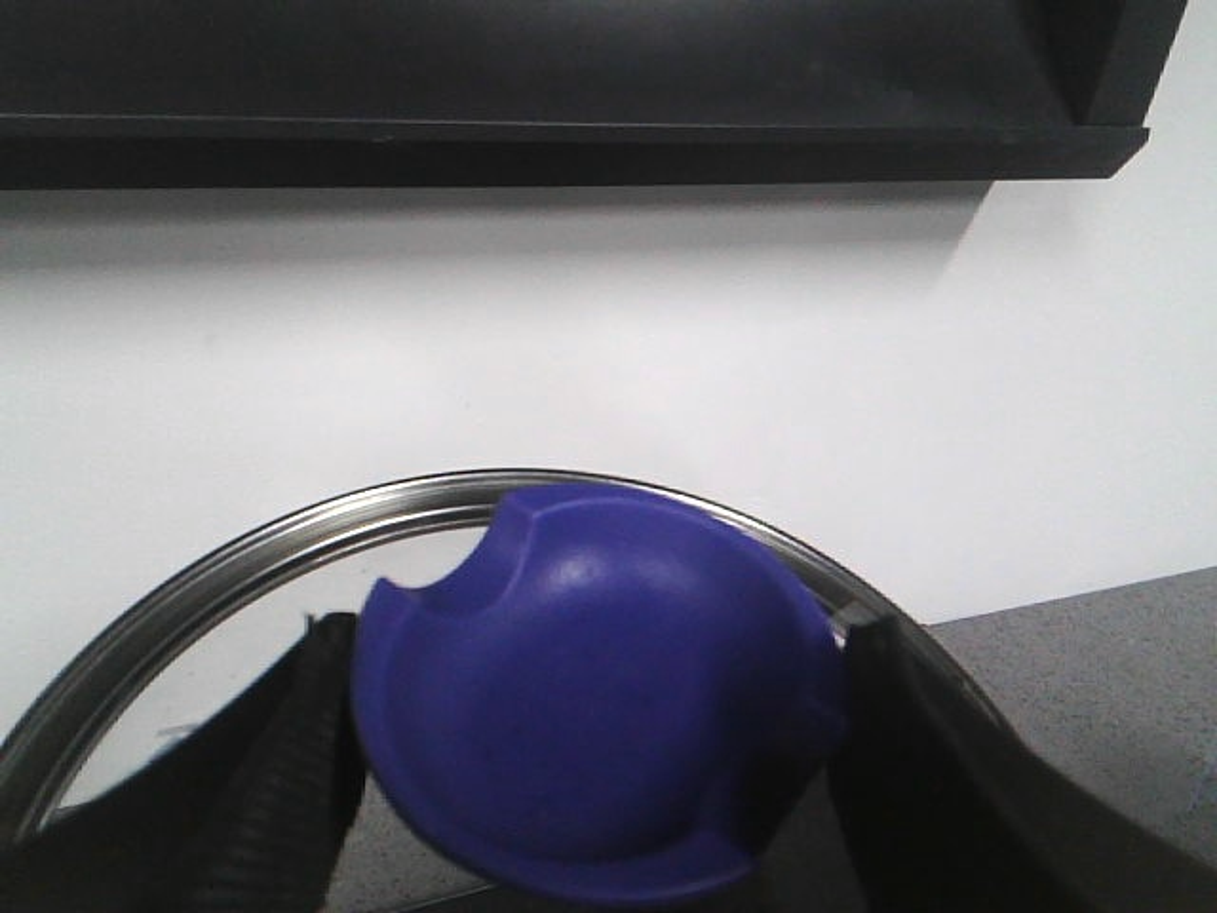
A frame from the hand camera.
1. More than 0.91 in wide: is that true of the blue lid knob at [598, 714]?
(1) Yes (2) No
1
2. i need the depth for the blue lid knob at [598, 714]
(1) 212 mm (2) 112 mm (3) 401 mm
2
